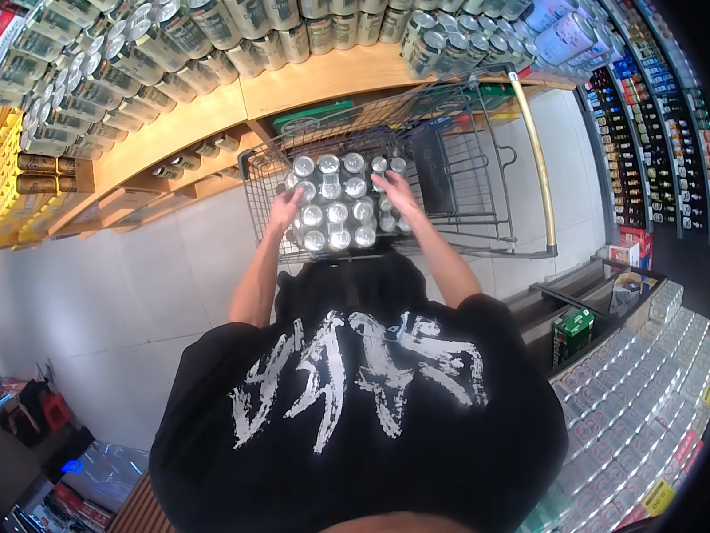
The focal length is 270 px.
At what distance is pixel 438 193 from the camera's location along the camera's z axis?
31.09 inches

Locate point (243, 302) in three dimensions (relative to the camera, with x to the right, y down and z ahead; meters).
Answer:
(-0.183, 0.060, 0.423)

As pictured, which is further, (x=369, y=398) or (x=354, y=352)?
(x=354, y=352)

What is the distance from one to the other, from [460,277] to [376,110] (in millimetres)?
516

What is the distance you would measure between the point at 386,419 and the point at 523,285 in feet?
5.26

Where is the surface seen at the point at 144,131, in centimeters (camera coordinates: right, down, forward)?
(-60.3, -40.2, 54.2)

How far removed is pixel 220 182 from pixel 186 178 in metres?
0.32

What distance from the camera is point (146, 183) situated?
0.75m

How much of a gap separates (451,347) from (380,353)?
0.09m

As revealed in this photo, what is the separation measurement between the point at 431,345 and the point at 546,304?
5.109 ft

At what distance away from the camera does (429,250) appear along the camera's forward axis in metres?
0.51

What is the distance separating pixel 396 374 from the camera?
0.971ft

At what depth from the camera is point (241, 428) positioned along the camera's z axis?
8.58 inches

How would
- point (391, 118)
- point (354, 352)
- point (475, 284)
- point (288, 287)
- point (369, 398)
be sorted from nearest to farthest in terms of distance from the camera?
point (369, 398)
point (354, 352)
point (475, 284)
point (288, 287)
point (391, 118)

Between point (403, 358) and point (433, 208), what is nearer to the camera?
point (403, 358)

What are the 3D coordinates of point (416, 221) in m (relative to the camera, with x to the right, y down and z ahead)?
(0.127, -0.091, 0.545)

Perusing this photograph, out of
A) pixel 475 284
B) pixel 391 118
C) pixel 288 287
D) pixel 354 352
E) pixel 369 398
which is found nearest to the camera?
pixel 369 398

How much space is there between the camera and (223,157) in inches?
35.21

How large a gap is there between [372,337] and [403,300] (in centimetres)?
15.5

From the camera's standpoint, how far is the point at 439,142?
723mm

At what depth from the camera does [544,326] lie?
1.09 meters

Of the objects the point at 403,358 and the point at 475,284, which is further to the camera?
the point at 475,284

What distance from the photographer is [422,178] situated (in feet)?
2.75
